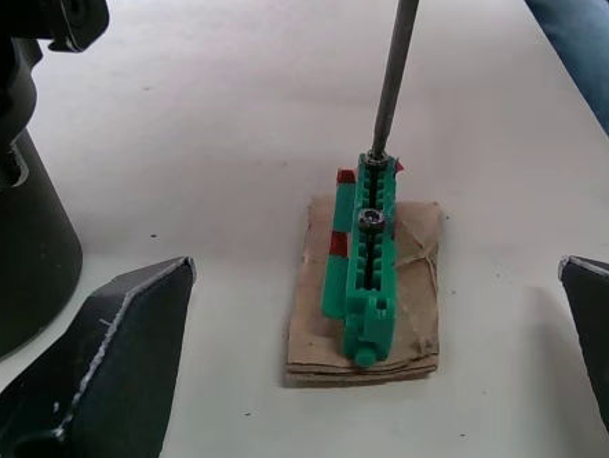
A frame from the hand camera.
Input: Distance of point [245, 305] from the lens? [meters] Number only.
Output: 0.110
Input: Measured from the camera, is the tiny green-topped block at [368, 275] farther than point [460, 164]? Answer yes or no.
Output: no
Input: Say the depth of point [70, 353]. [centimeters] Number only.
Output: 6.7
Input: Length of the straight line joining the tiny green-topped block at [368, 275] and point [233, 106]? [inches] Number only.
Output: 3.2
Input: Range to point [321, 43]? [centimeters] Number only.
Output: 19.0
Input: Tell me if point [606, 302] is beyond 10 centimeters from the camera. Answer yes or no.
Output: no
